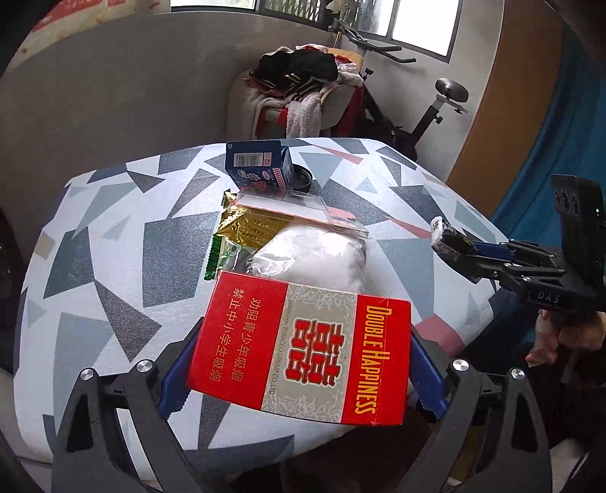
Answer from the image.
**Is a red cigarette carton visible? Write 1 for yes and 0 for no.**
1

**Give the pixel coordinates of the worktop.**
114,247

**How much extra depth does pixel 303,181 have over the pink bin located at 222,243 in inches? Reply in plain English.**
I can't see the pink bin here.

**Tell me the distance from the viewpoint to pixel 383,137. (Unit: inches) Reply in plain English.**
Seen from the camera, pixel 383,137 lies at a depth of 47.4 in.

**If you measured straight from pixel 211,206 to pixel 377,276 with a ruler, what would you get in inches? Reply in plain English.**
The vector from pixel 211,206 to pixel 377,276 has a length of 10.2 in.

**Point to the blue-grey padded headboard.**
I don't see a blue-grey padded headboard.

